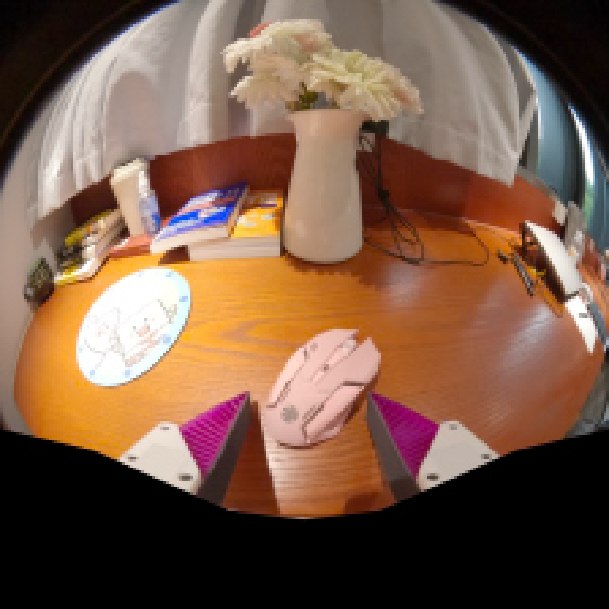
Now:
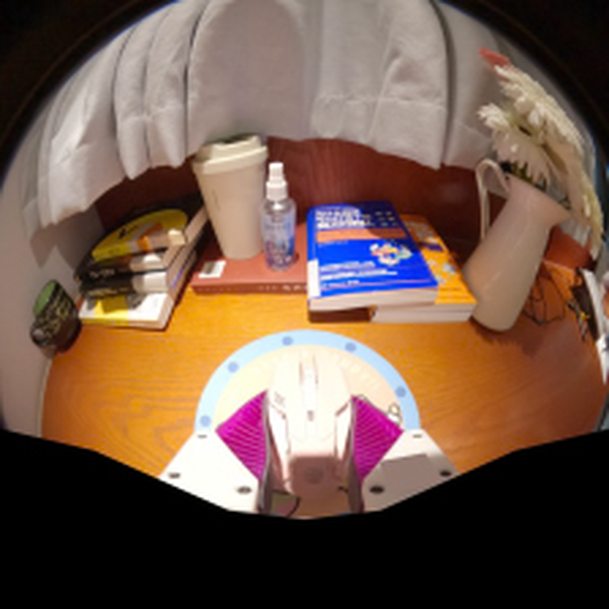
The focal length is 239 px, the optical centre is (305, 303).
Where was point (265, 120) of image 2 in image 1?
[146, 147]
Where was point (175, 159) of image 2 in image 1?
[95, 178]
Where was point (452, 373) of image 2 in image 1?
[238, 290]
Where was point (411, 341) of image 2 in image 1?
[215, 270]
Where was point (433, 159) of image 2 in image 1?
[205, 138]
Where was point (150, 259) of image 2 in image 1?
[90, 238]
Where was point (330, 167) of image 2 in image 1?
[199, 166]
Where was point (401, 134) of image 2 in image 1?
[192, 132]
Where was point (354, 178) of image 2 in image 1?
[217, 170]
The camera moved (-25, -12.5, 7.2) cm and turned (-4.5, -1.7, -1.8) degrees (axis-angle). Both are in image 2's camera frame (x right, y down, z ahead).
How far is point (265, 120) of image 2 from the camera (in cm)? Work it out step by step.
Match in image 1: (146, 147)
Lens distortion: too large to triangulate
Estimated depth: about 22.0 cm
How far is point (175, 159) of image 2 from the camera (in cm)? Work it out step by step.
Match in image 1: (95, 178)
Lens distortion: too large to triangulate
Estimated depth: about 16.8 cm
